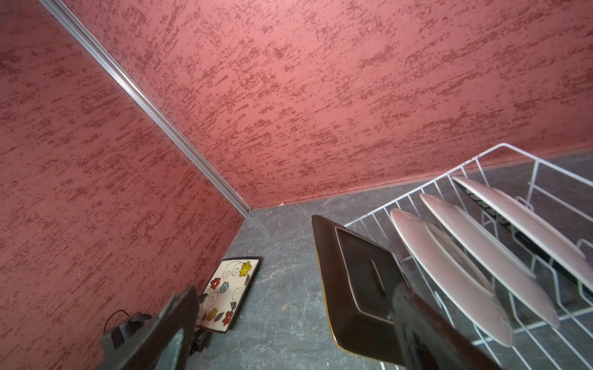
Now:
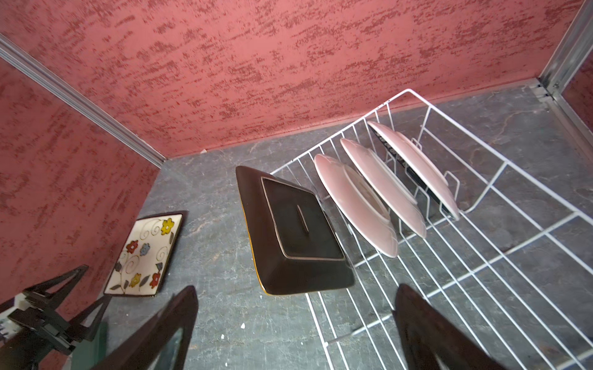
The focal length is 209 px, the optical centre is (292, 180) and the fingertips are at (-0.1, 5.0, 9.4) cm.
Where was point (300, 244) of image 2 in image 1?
[375, 303]
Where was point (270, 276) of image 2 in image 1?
[342, 328]
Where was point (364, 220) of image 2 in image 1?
[459, 289]
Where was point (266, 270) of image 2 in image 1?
[339, 321]
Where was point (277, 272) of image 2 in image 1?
[350, 326]
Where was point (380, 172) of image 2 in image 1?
[475, 233]
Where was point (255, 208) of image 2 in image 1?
[329, 257]
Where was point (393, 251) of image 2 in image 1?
[505, 339]
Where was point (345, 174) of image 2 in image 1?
[428, 232]
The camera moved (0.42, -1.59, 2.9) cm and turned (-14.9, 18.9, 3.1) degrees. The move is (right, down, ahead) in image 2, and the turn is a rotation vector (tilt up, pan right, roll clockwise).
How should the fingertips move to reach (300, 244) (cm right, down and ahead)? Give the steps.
Same point in image 1: (375, 303)
Lens distortion: small, but non-square pixels can throw off triangulation
Depth by eye ≈ 29.2 cm
Right of the camera ≈ 1.0 cm
Down from the camera ≈ 8.5 cm
Offset = (right, down, depth) - fingertips = (1.0, 8.5, 29.2) - (-0.1, 5.0, 9.4) = (1.1, 3.5, 19.8) cm
Is that point where the fingertips would close? no
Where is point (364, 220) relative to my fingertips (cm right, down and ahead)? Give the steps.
Same point in image 1: (459, 289)
Lens distortion: small, but non-square pixels can throw off triangulation
Depth by eye ≈ 27.6 cm
Right of the camera ≈ 9.5 cm
Down from the camera ≈ 5.0 cm
Offset = (right, down, depth) - fingertips = (9.5, 5.0, 27.6) - (-0.1, 5.0, 9.4) = (9.6, 0.0, 18.2) cm
Is that point where the fingertips would close? no
